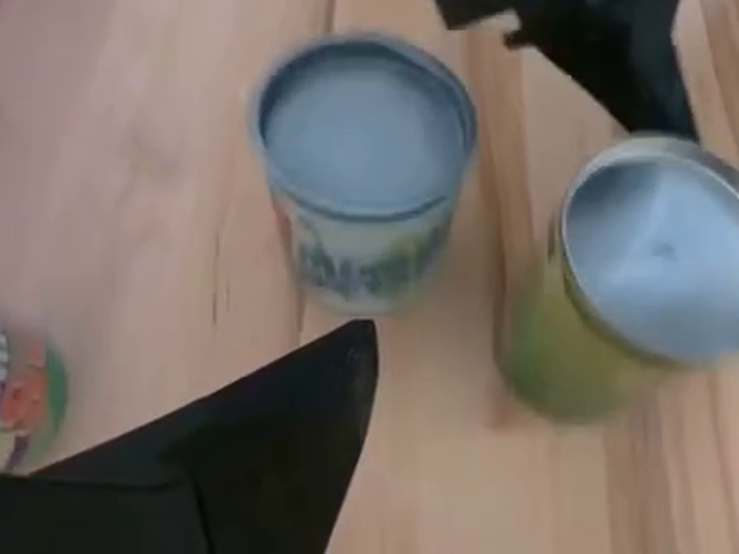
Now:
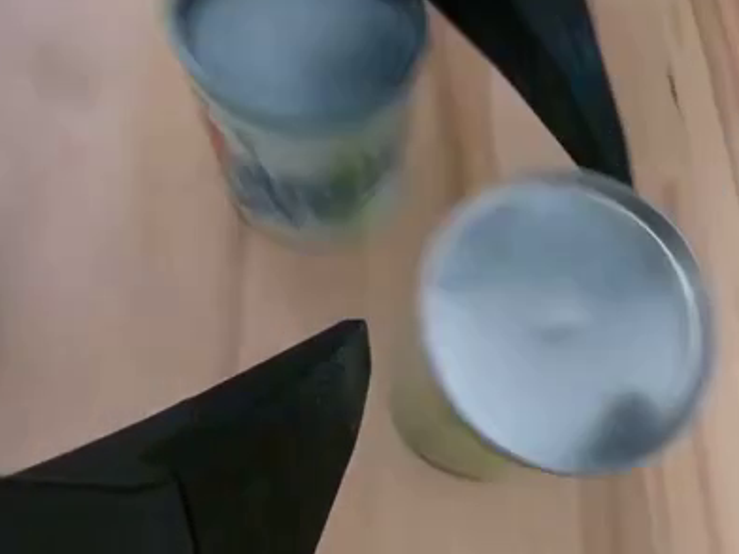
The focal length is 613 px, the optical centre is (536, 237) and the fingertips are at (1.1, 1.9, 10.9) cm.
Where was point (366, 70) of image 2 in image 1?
[421, 164]
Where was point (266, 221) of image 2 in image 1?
[324, 295]
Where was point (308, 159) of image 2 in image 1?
[365, 241]
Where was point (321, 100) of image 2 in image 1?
[381, 192]
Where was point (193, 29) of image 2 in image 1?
[270, 132]
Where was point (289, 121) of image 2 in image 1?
[351, 210]
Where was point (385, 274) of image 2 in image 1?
[430, 338]
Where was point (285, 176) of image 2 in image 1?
[344, 256]
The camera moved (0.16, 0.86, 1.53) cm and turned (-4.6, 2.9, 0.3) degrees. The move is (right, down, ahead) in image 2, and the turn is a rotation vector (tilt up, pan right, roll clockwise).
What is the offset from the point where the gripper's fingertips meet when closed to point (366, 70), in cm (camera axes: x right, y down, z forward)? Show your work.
In image 1: (421, 164)
Lens distortion: small
With the camera's turn undone = (421, 164) rotated by (4.6, -2.9, -0.3) degrees = (386, 113)
Parallax in y = 113 − 70 = 43 px
Pixels from centre = 113 − 237 = -124 px
Depth = (focal length × move down − pixels from centre × move ahead) / parallax = (613 × 0.86 − (-124) × 1.53) / 43 = (527.18 − (-189.72)) / 43 = 716.9 / 43 = 16.7 cm
Right of the camera = (x − centre x) × depth / focal length = (366 − 536) × 16.7 / 613 = -4.6 cm
Down from the camera = (y − centre y) × depth / focal length = (70 − 237) × 16.7 / 613 = -4.5 cm
From the fingertips = (right, down, depth) − fingertips = (-4.6, -4.5, 16.7) − (1.1, 1.9, 10.9) = (-5.7, -6.4, 5.8) cm
Would the fingertips close on that exact spot? no
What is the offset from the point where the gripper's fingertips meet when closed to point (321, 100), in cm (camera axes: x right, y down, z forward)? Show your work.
In image 1: (381, 192)
Lens distortion: small
With the camera's turn undone = (381, 192) rotated by (4.6, -2.9, -0.3) degrees = (346, 142)
Parallax in y = 142 − 100 = 42 px
Pixels from centre = 142 − 237 = -95 px
Depth = (focal length × move down − pixels from centre × move ahead) / parallax = (613 × 0.86 − (-95) × 1.53) / 42 = (527.18 − (-145.35)) / 42 = 672.53 / 42 = 16.0 cm
Right of the camera = (x − centre x) × depth / focal length = (321 − 536) × 16.0 / 613 = -5.6 cm
Down from the camera = (y − centre y) × depth / focal length = (100 − 237) × 16.0 / 613 = -3.6 cm
From the fingertips = (right, down, depth) − fingertips = (-5.6, -3.6, 16.0) − (1.1, 1.9, 10.9) = (-6.7, -5.5, 5.1) cm
Would the fingertips close on that exact spot? no
